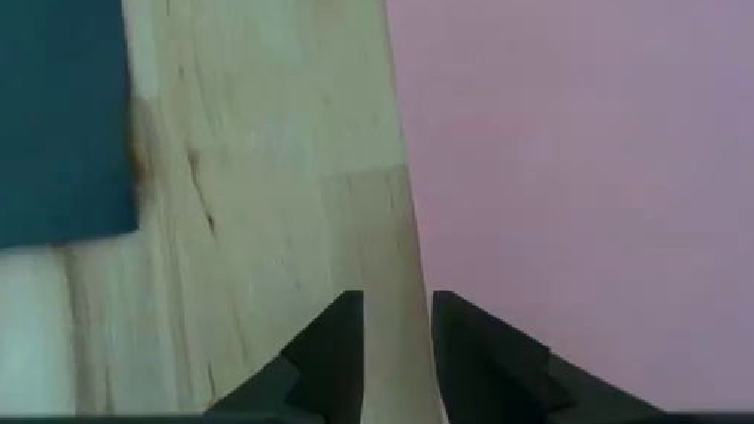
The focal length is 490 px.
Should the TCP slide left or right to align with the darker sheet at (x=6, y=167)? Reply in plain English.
Horizontally, the darker sheet at (x=6, y=167) is offset from the gripper to the left.

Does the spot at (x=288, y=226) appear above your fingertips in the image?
Yes.

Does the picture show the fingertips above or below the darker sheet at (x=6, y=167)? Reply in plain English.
In the picture, the fingertips are below the darker sheet at (x=6, y=167).

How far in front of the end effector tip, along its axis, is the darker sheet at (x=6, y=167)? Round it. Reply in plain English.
Along the gripper's pointing direction, the darker sheet at (x=6, y=167) lies ahead of the fingertips by 4 centimetres.

